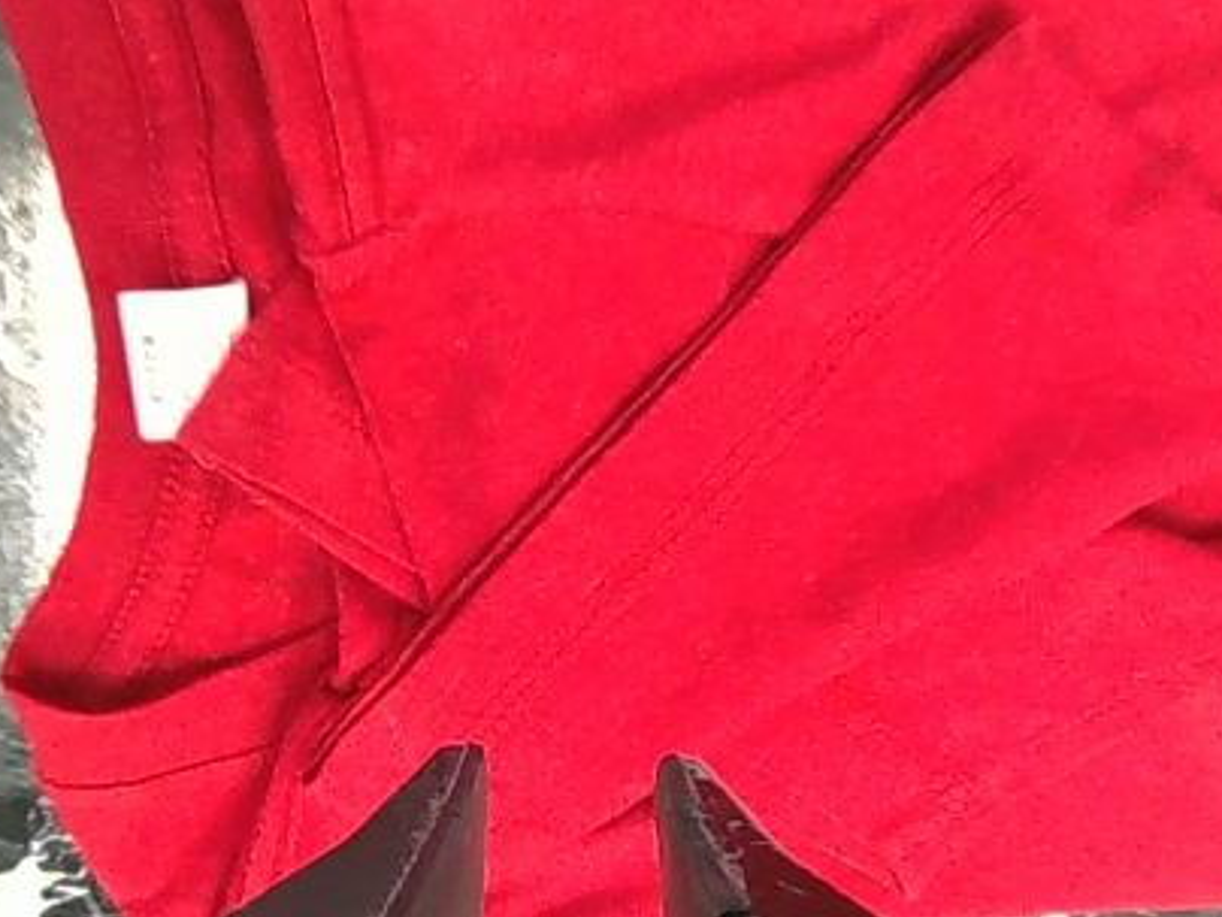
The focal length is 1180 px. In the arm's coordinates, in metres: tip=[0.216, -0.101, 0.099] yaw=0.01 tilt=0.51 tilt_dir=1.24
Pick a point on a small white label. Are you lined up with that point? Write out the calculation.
Small white label: at (179, 364)
Going straight down, the gripper lands at: (497, 584)
Error right in the picture ≈ -0.054 m
Error up in the picture ≈ 0.041 m
Picture right, in the arm's axes = (cos(yaw), sin(yaw)) = (cos(0.01), sin(0.01)) = (1.000, 0.010)
Picture up, in the arm's axes = (-sin(yaw), cos(yaw)) = (-0.010, 1.000)
Move = error right · picture right + error up · picture up = -0.054 · (1.000, 0.010) + 0.041 · (-0.010, 1.000) = (-0.054, 0.040) m
Goal = tip + move = (0.216, -0.101) + (-0.054, 0.040) = (0.162, -0.061) m
Length of the move = √((-0.054)² + 0.040²) = 0.067 m
Lined up (within 0.02 m)? 0.067 ≥ 0.02, so no
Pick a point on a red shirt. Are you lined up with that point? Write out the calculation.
Red shirt: at (884, 416)
Going straight down, the gripper lands at: (497, 584)
Error right in the picture ≈ 0.073 m
Error up in the picture ≈ 0.029 m
Picture right, in the arm's axes = (cos(yaw), sin(yaw)) = (cos(0.01), sin(0.01)) = (1.000, 0.010)
Picture up, in the arm's axes = (-sin(yaw), cos(yaw)) = (-0.010, 1.000)
Move = error right · picture right + error up · picture up = 0.073 · (1.000, 0.010) + 0.029 · (-0.010, 1.000) = (0.073, 0.030) m
Goal = tip + move = (0.216, -0.101) + (0.073, 0.030) = (0.289, -0.071) m
Length of the move = √(0.073² + 0.030²) = 0.079 m
Lined up (within 0.02 m)? 0.079 ≥ 0.02, so no
